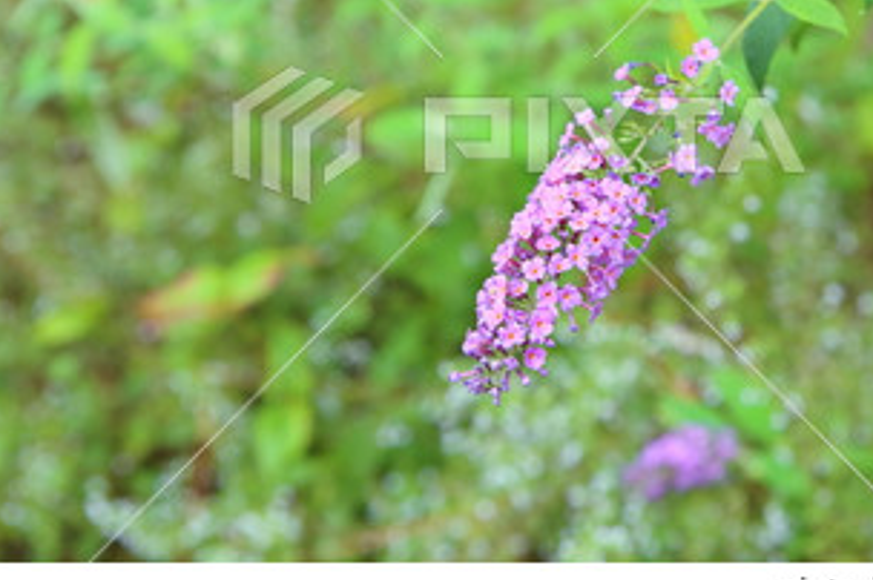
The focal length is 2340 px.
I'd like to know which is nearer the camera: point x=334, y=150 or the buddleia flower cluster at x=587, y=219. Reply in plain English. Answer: The buddleia flower cluster at x=587, y=219 is closest.
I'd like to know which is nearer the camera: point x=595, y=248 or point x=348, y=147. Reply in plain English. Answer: Point x=595, y=248 is closest.
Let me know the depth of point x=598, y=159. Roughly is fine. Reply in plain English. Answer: I'd say 30 inches.
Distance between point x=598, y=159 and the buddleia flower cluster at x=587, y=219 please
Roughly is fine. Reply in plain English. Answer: The distance is about 1 inch.
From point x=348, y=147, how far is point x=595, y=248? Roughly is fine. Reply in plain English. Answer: About 26 inches apart.
